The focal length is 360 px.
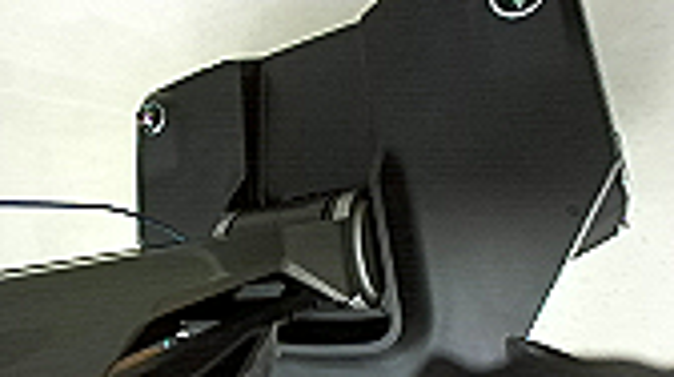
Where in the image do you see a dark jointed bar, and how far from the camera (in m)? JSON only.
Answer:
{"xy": [178, 294], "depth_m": 0.193}

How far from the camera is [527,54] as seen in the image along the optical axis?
0.374 metres

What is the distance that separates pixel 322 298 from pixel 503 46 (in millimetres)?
318

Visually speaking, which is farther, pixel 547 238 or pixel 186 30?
pixel 186 30

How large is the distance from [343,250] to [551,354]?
23.0cm

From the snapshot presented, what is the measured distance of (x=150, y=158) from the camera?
23.25 inches

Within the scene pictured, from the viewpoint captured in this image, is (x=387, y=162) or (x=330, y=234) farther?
(x=387, y=162)

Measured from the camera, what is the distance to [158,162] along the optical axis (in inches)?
22.90

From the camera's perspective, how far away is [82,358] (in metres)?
0.148

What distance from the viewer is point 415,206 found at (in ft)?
1.288

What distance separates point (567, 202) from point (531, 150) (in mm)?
61

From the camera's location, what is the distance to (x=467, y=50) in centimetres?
39.6

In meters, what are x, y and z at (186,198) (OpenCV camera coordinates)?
(-0.226, 0.016, 0.548)

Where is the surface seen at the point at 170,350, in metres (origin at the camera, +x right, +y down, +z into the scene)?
(-0.089, 0.088, 0.195)

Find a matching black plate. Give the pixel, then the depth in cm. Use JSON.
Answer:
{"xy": [471, 150], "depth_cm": 38.5}

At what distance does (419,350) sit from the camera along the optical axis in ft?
1.215

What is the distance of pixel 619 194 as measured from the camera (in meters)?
0.350

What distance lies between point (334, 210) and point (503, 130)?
0.195m

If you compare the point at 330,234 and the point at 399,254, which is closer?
the point at 330,234
